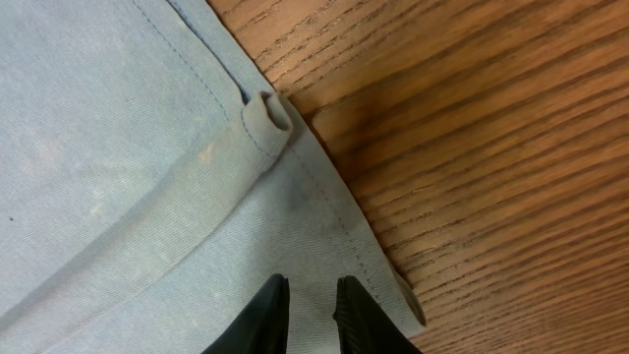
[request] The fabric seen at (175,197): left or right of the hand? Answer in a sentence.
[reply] I'd say left.
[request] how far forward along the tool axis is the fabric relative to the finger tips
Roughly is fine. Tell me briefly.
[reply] About 0.04 metres, forward only.
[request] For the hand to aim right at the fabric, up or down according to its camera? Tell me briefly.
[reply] Up, toward the fabric.
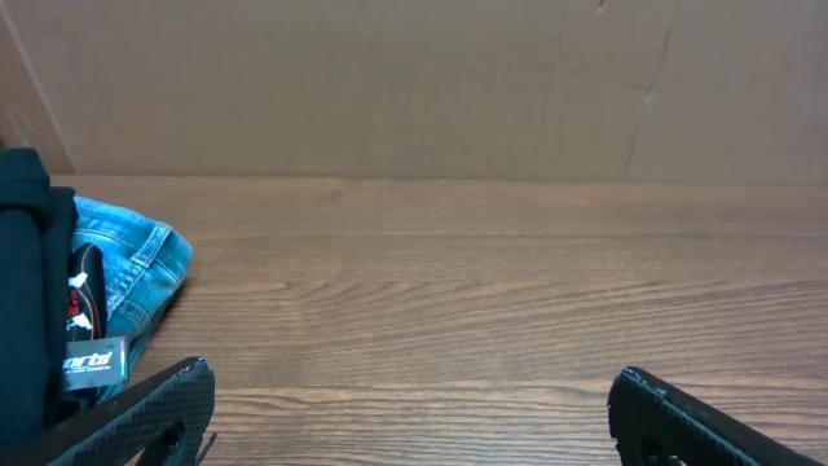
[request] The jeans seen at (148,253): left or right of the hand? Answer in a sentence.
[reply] I'd say left.
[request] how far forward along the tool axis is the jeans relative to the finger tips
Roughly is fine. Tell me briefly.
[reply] About 0.21 metres, forward only.
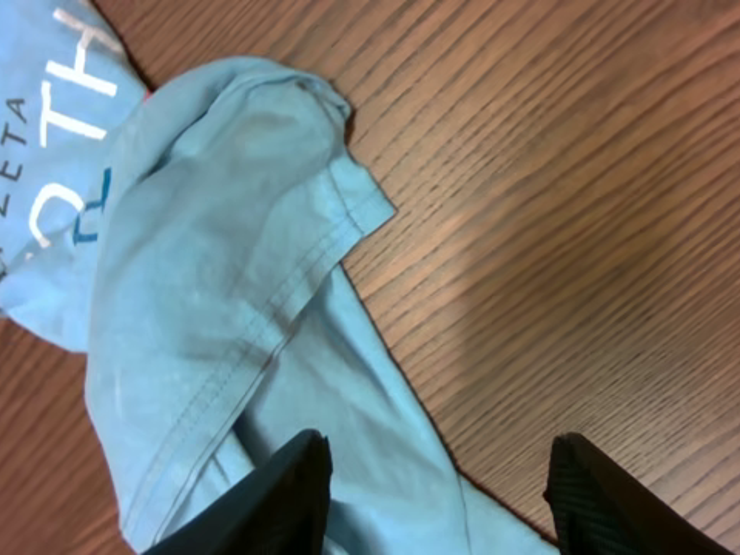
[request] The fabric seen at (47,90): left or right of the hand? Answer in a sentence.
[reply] I'd say left.
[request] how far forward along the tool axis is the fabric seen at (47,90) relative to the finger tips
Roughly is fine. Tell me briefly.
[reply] About 0.18 metres, forward only.
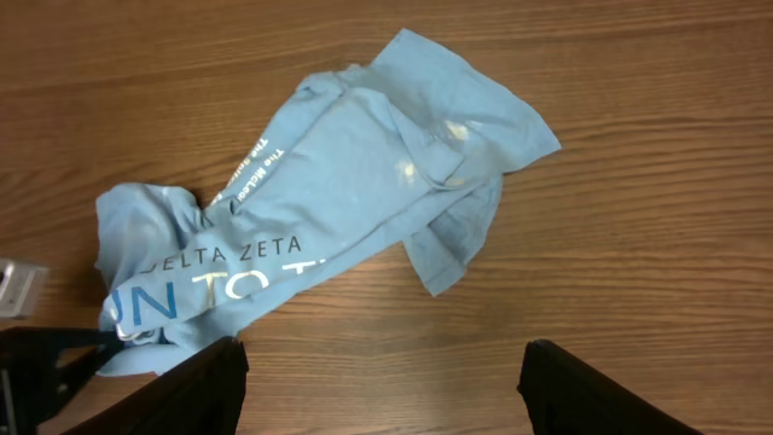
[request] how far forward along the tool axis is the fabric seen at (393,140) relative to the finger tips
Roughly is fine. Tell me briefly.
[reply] About 0.27 metres, forward only.
